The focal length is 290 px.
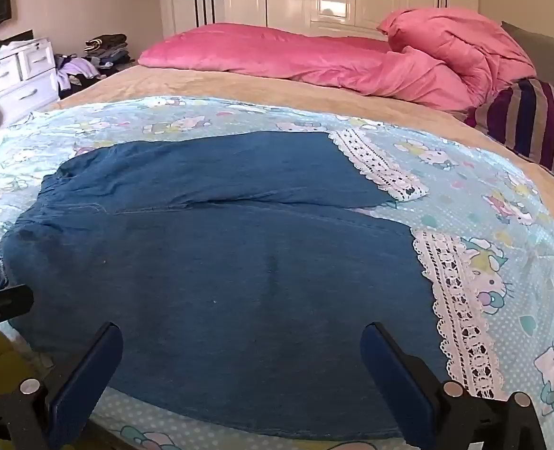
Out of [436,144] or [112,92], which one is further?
[112,92]

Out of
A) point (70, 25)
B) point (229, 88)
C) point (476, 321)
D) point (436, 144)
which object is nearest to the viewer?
point (476, 321)

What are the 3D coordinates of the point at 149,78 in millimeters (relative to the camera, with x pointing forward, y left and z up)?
(942, 466, 574)

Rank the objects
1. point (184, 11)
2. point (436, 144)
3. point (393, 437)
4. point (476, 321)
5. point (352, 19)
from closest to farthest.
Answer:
point (393, 437), point (476, 321), point (436, 144), point (352, 19), point (184, 11)

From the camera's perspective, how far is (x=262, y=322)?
19.4 cm

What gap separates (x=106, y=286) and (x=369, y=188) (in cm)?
30.3

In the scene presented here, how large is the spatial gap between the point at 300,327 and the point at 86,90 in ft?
3.964

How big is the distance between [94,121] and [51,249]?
488 millimetres

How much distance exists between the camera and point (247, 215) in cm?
27.8

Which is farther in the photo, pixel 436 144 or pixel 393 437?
pixel 436 144

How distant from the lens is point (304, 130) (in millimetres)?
500

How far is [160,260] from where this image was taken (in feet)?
0.757

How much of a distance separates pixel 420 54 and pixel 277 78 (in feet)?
1.562

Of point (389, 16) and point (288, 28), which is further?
point (288, 28)

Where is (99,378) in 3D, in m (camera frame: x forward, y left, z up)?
(0.072, 0.056, -0.049)

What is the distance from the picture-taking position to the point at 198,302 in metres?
0.202

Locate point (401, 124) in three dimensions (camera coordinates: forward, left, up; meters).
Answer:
(0.610, -0.293, 0.233)

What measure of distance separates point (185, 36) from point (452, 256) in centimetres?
141.2

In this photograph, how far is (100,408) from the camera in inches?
5.69

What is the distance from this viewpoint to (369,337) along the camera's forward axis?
0.338 feet

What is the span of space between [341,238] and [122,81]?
3.652 ft

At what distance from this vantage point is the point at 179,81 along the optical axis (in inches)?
33.85

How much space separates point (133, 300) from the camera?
197 millimetres
